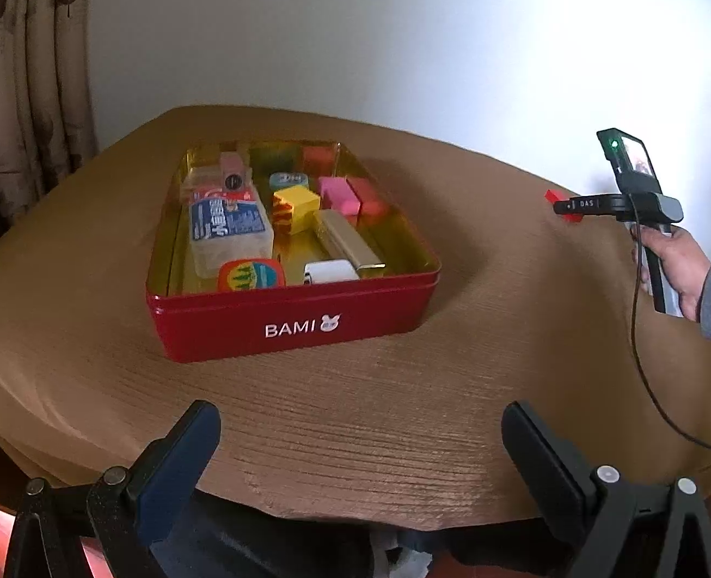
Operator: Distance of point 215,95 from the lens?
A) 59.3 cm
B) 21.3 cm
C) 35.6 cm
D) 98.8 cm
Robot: A) 59.3 cm
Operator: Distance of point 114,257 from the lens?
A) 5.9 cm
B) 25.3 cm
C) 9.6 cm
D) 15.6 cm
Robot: B) 25.3 cm
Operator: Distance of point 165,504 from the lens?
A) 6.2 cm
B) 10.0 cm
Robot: A) 6.2 cm
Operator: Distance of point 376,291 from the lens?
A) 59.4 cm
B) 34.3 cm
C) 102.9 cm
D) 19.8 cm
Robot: D) 19.8 cm
